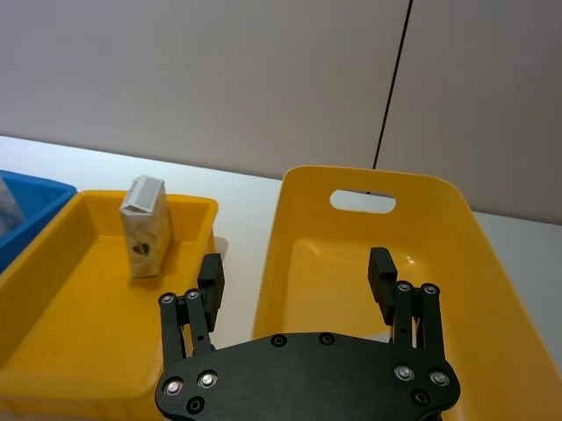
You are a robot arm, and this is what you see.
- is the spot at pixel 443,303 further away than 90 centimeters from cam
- No.
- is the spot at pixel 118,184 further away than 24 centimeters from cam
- Yes.
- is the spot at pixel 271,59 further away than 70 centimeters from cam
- No.
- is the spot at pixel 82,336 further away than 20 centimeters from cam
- Yes.
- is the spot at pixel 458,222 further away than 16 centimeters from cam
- Yes.
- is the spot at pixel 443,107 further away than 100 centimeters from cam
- No.
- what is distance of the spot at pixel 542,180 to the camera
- 52.2 centimeters.
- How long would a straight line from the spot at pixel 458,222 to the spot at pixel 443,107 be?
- 19.5 centimeters.
